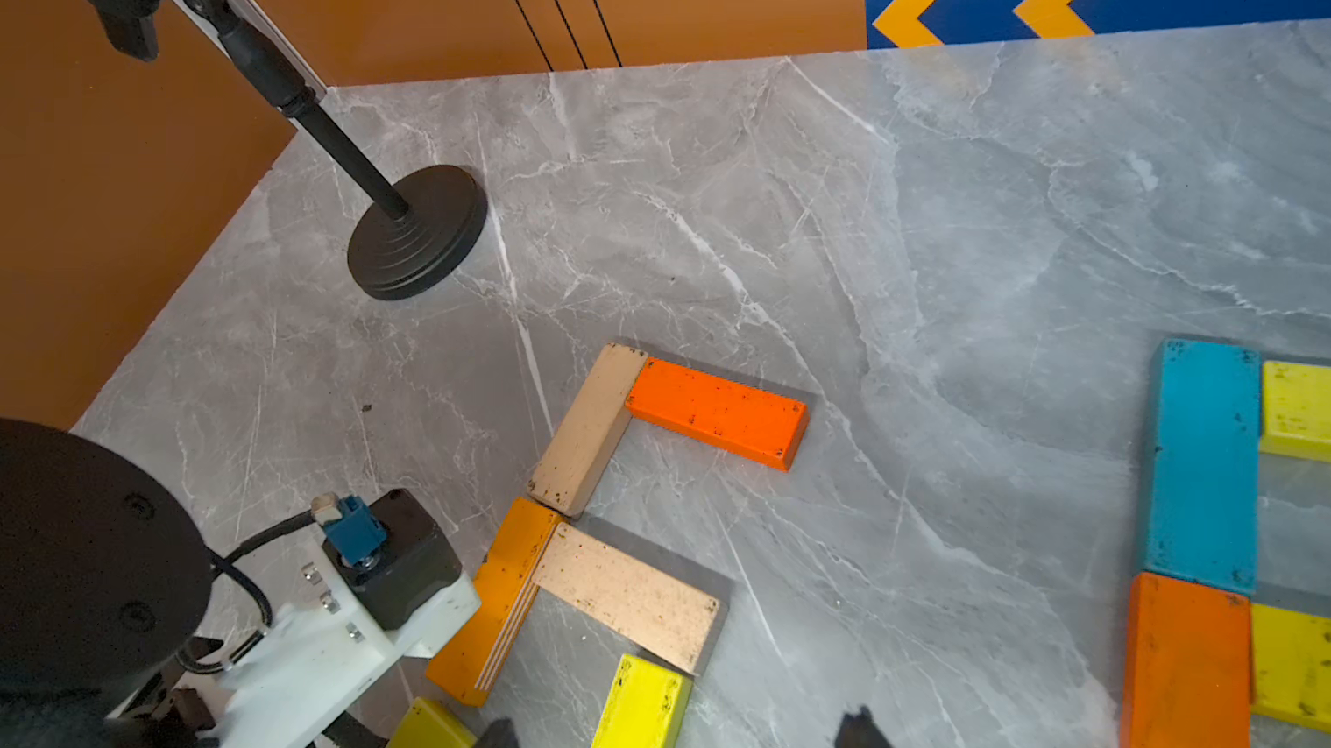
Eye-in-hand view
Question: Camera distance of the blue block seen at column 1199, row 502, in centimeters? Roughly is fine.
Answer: 20 centimeters.

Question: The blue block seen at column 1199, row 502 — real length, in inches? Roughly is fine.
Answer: 3 inches.

